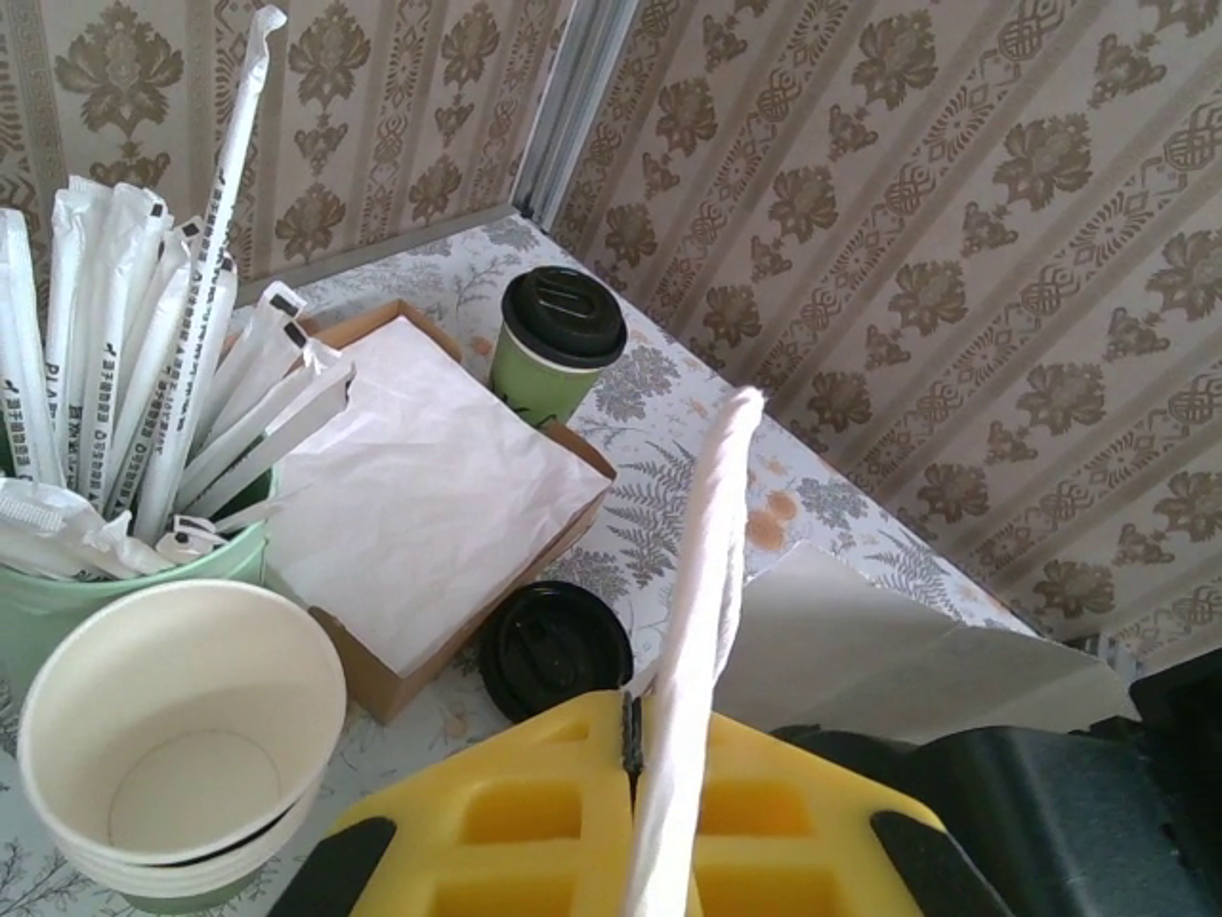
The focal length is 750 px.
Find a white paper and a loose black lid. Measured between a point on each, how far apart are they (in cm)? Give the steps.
White paper: at (430, 497), depth ~ 45.5 cm
Loose black lid: at (554, 650), depth ~ 44.8 cm
Gap across the image ~ 11.9 cm
Depth gap = 45.5 - 44.8 = 0.7 cm
Distance = sqrt(gap across the image**2 + depth gap**2) = sqrt(11.9**2 + 0.7**2) = 11.9 cm
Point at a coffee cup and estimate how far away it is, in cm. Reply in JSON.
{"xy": [554, 354], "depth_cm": 48.4}
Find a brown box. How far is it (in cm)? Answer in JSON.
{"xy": [411, 679], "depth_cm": 37.5}
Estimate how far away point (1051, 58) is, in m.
0.532
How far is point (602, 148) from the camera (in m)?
0.771
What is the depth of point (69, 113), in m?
0.405
